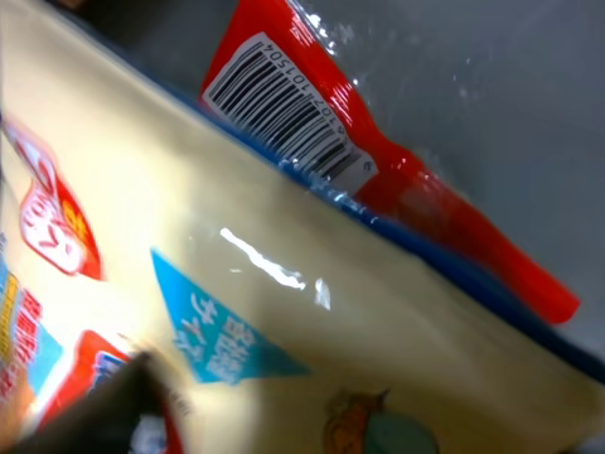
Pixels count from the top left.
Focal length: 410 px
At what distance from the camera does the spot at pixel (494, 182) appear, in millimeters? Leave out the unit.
142
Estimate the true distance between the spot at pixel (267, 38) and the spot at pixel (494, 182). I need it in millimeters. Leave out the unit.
91
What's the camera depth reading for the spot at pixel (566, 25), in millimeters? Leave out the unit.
129
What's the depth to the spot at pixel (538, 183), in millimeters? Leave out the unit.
141
